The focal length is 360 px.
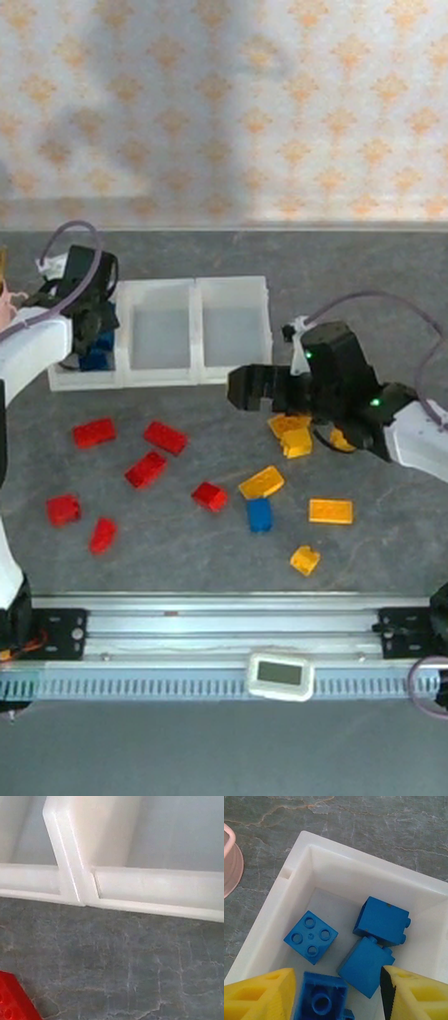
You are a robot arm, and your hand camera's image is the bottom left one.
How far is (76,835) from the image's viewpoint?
0.208m

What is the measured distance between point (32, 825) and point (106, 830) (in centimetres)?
11.9

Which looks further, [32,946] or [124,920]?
[32,946]

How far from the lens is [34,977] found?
275 millimetres

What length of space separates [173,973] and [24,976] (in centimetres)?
12.3

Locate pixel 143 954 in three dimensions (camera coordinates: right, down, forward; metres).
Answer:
(0.021, 0.031, 0.238)

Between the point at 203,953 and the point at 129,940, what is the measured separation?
0.169 ft

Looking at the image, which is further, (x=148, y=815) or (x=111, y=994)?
(x=148, y=815)

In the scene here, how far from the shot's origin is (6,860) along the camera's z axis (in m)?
0.317

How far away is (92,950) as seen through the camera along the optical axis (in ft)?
0.847

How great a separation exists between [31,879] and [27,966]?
0.248 feet

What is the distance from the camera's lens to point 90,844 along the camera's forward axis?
0.719ft

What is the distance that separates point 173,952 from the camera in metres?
0.229

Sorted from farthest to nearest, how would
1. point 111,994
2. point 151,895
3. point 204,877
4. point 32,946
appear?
point 32,946
point 111,994
point 151,895
point 204,877

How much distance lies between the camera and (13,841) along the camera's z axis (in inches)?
12.70

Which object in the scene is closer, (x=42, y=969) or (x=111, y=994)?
(x=111, y=994)

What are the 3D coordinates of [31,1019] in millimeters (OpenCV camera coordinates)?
(-58, 80, 249)

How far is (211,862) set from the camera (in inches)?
9.20

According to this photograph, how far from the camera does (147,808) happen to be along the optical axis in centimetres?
26.9

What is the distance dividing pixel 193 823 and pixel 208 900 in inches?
3.11

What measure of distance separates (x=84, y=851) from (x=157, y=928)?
7.1 centimetres

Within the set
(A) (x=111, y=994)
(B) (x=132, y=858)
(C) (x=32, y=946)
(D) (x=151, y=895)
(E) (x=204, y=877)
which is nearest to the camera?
(E) (x=204, y=877)

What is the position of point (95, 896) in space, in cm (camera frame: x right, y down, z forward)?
(-1.1, -0.7, 22.7)
